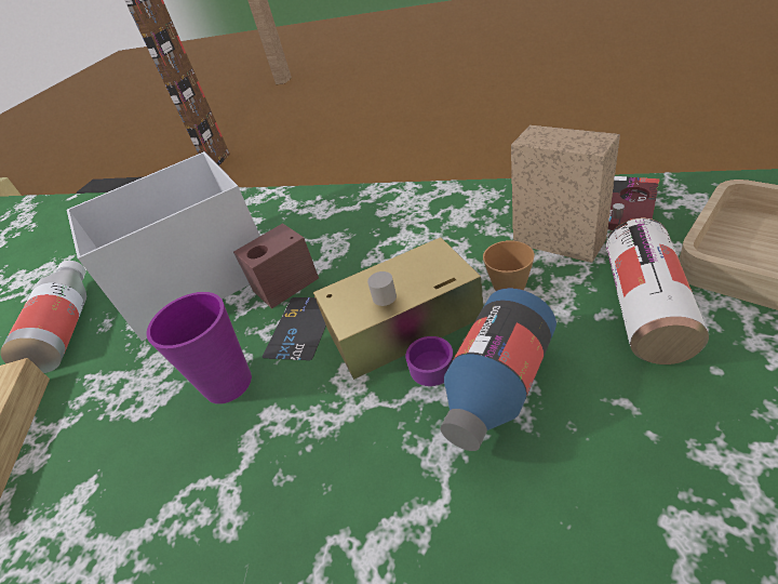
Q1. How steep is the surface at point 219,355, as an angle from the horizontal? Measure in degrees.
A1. 84 degrees

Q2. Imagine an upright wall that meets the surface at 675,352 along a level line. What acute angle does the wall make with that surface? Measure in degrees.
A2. 0 degrees

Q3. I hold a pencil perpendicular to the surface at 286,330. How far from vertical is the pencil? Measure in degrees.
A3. 0 degrees

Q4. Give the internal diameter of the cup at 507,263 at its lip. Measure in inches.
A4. 1.8 in

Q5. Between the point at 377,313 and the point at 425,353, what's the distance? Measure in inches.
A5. 2.4 in

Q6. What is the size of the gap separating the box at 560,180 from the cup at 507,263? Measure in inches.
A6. 1.5 in

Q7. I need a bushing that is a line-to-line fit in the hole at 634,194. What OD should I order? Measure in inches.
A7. 1.2 in

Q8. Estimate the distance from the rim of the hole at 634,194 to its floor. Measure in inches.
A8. 0.3 in

